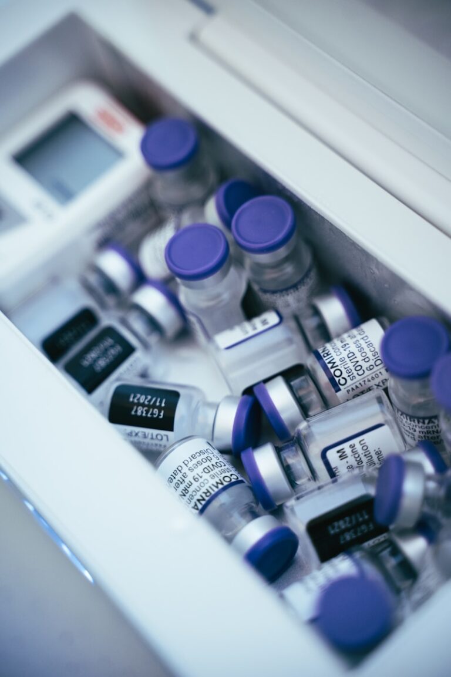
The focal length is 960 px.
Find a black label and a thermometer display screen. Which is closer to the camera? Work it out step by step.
Black label: pixel (344, 528), depth ~ 20.2 cm
Thermometer display screen: pixel (67, 158), depth ~ 24.9 cm
Compare the depths: 20.2 < 24.9
Closer to the camera: black label
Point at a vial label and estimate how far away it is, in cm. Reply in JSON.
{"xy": [198, 473], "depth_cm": 20.7}
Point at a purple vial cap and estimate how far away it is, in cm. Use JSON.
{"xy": [355, 613], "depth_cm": 17.8}
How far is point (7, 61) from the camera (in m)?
0.24
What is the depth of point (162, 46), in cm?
23.4
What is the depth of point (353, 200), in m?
0.21
